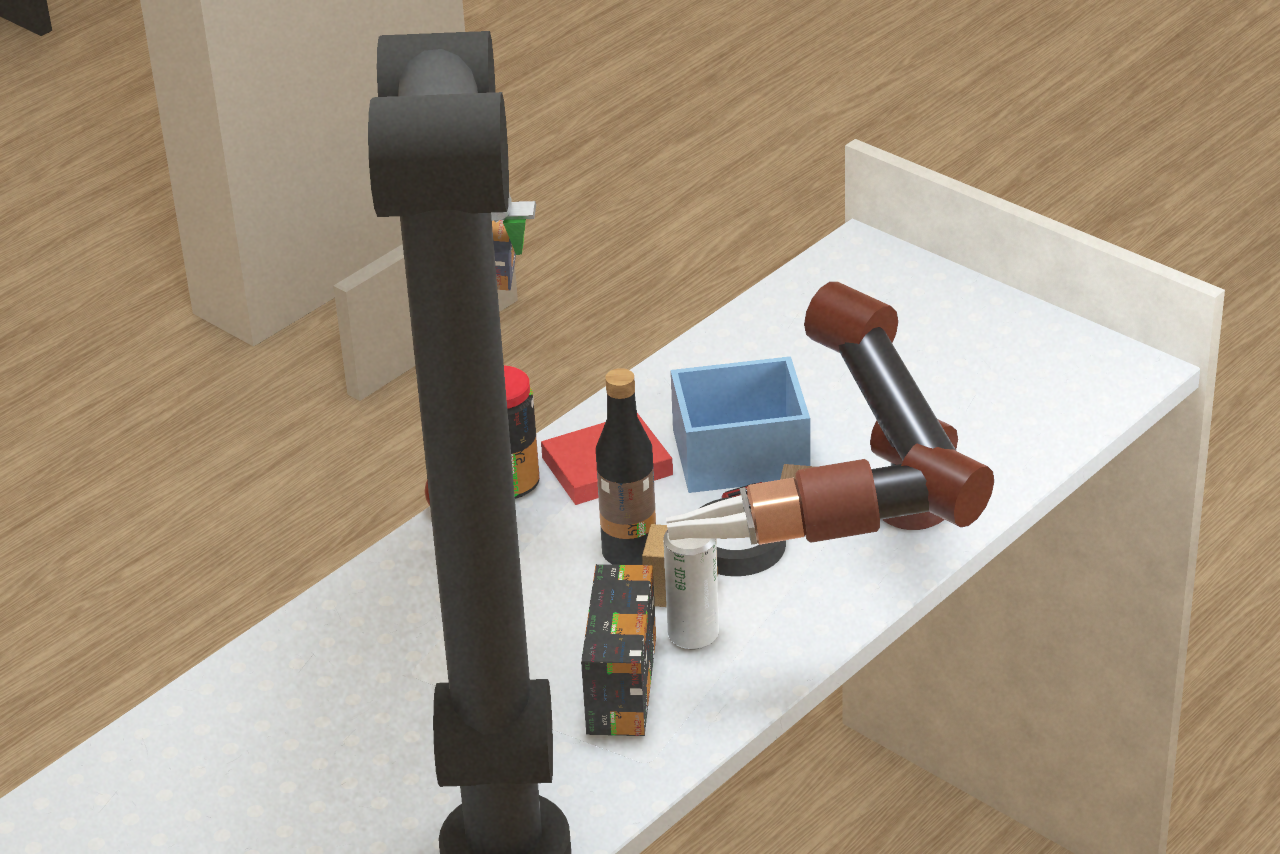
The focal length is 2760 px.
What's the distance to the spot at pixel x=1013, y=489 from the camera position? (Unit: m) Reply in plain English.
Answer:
Around 3.04 meters.
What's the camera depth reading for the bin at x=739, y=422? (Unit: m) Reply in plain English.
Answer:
Somewhere near 3.02 meters.
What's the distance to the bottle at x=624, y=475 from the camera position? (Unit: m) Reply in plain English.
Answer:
That's 2.88 meters.
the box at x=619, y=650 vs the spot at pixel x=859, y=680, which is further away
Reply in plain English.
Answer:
The spot at pixel x=859, y=680 is farther.
